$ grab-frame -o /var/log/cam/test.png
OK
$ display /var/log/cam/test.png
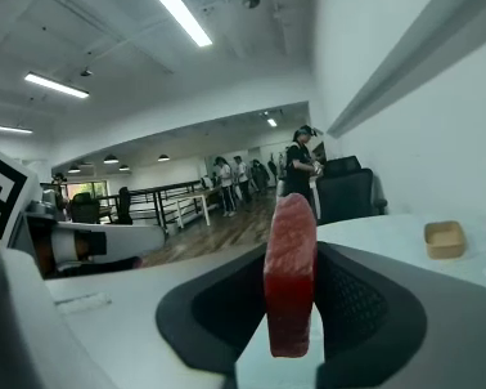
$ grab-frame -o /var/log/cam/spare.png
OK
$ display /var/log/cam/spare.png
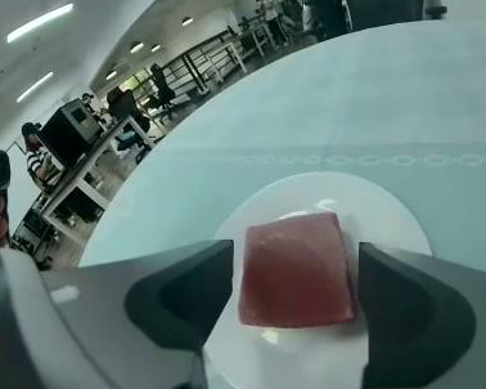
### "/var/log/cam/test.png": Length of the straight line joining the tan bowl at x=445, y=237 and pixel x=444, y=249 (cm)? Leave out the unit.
11.8

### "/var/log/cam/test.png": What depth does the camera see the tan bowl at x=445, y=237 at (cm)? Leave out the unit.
39.9

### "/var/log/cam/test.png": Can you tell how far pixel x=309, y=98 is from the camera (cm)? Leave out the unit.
291.0

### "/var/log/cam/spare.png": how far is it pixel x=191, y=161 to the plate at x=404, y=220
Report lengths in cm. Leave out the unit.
31.5

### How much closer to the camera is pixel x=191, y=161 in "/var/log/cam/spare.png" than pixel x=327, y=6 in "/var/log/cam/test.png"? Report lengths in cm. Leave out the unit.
75.0

